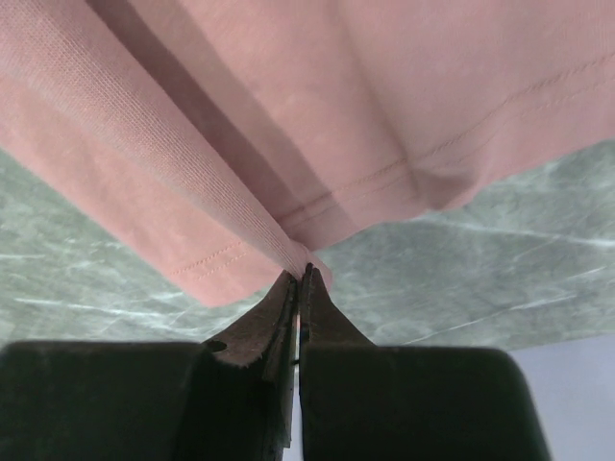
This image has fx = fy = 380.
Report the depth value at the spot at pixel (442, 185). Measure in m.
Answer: 0.131
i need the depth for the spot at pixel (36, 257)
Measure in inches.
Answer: 7.3
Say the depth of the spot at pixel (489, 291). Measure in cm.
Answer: 19.7
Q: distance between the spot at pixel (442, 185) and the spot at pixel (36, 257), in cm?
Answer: 19.3
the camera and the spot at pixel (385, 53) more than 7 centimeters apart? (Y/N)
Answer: Y
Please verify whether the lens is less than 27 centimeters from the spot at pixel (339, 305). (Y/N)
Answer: Y
